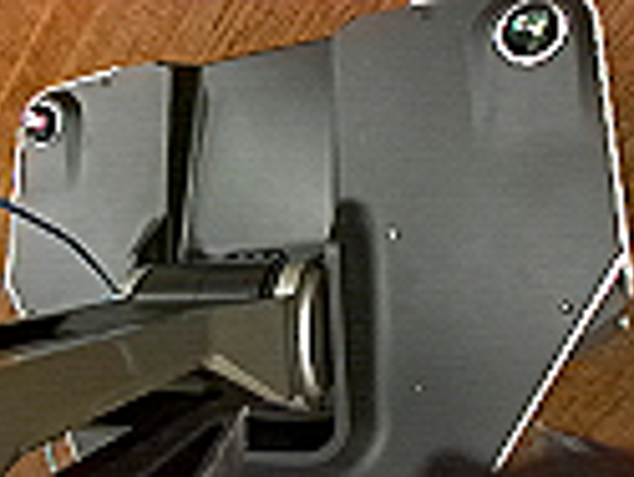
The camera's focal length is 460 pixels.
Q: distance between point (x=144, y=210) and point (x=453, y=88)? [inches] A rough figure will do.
14
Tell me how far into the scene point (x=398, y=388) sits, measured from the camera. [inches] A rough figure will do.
15
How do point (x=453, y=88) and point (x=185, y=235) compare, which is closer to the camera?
point (x=453, y=88)
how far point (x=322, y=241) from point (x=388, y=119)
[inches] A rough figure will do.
5
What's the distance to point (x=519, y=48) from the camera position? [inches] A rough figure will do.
15
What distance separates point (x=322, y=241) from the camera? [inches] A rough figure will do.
18
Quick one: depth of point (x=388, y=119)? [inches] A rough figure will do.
17
